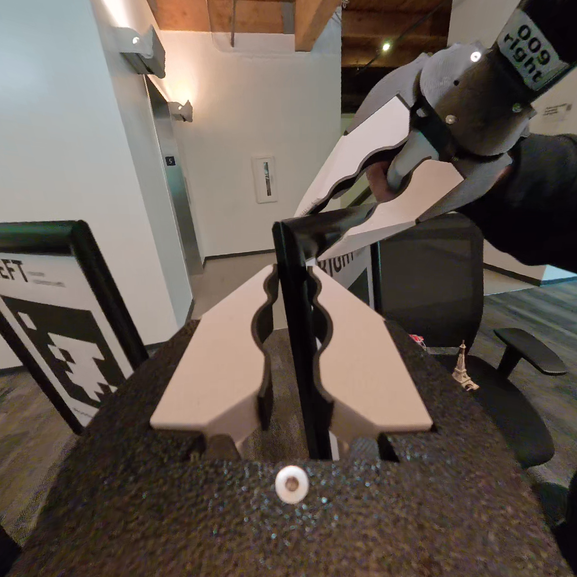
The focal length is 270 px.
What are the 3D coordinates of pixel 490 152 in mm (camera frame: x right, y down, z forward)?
(123, -83, 168)

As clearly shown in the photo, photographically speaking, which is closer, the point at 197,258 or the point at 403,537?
the point at 403,537

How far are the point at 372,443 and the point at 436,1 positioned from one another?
620.3 cm

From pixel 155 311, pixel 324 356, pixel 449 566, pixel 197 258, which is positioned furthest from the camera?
pixel 197 258

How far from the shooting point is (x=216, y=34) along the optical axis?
3915 millimetres

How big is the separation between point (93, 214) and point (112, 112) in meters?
0.647

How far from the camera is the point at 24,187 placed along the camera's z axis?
1771 mm

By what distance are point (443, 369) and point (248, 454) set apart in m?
1.562

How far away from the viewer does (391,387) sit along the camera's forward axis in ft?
0.234

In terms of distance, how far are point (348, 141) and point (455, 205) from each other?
7.8cm

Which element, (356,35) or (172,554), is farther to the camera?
(356,35)

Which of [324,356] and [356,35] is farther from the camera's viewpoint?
[356,35]

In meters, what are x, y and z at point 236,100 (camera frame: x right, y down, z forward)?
(-0.780, -2.798, 4.215)

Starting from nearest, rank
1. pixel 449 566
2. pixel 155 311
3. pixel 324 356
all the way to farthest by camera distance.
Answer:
pixel 449 566
pixel 324 356
pixel 155 311

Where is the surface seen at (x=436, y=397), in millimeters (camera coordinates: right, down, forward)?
(38, 28, 69)

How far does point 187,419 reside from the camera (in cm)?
6.4

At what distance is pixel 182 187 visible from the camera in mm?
3797

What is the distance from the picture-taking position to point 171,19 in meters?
3.777

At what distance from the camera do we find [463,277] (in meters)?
1.060

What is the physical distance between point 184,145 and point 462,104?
4896 mm

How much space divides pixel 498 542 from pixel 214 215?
16.381 feet

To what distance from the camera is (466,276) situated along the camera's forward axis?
1.059 meters

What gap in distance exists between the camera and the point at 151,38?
6.362 feet
